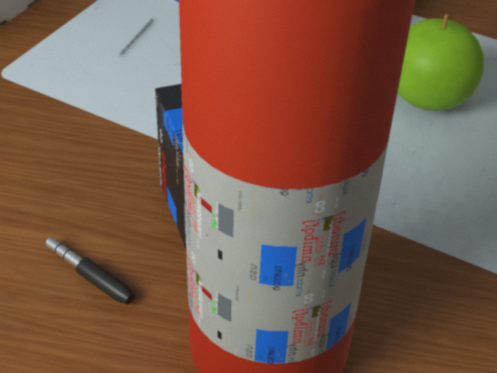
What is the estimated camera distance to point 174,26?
68.5 cm

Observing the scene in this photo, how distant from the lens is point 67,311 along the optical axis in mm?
467

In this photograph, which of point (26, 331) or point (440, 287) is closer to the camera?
point (26, 331)

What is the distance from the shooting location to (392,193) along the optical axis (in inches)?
21.50

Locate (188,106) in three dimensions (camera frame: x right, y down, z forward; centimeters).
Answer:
(-2.4, -3.1, 32.5)

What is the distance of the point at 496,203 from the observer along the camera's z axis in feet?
1.776

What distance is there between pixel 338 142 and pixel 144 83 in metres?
0.344

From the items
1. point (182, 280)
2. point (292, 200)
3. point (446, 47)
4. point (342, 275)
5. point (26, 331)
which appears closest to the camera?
point (292, 200)

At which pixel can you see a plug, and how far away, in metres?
[94, 273], 0.474 metres

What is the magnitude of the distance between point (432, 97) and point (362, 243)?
243mm

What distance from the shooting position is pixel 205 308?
0.395 meters

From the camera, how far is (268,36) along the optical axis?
0.898 feet

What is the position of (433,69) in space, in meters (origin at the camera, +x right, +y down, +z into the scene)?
(0.128, -0.081, 0.569)

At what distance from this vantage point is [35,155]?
1.847ft

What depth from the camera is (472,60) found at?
0.573 m

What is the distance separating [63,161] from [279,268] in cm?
25.6

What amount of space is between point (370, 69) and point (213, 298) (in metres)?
0.144

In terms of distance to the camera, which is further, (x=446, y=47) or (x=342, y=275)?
(x=446, y=47)
